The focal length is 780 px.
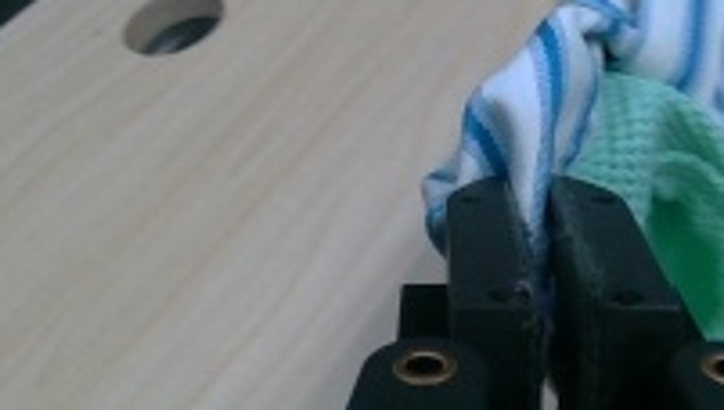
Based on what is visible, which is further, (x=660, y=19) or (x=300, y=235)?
(x=300, y=235)

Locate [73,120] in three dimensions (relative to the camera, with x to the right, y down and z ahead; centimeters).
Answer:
(-12.4, -3.7, 35.8)

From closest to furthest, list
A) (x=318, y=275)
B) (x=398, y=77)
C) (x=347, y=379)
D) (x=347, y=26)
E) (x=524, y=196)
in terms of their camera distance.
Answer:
(x=524, y=196), (x=347, y=379), (x=318, y=275), (x=398, y=77), (x=347, y=26)

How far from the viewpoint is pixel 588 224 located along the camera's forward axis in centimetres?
8.5

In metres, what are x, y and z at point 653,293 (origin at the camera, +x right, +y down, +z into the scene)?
(0.028, 0.008, 0.072)

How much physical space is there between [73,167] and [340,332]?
0.484 ft

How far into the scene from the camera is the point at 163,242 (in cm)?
30.3

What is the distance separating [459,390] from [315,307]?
0.674ft

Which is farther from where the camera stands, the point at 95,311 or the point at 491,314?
the point at 95,311

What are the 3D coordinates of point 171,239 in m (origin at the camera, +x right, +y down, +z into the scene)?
(-0.070, 0.013, 0.303)

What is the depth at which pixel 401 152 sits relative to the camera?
0.304m

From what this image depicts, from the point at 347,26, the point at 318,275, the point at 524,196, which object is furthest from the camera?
the point at 347,26

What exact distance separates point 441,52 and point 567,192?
0.824 feet

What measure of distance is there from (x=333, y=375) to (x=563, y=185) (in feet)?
0.561

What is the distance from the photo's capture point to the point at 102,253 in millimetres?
306

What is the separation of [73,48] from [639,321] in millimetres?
370

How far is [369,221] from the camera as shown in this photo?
0.942 feet

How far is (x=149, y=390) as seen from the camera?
0.870ft

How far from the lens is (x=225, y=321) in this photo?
275mm

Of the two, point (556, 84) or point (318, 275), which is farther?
point (318, 275)

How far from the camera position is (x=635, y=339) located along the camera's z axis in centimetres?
7.0

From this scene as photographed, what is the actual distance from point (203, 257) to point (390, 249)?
70mm

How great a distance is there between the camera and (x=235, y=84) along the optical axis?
35.0 cm
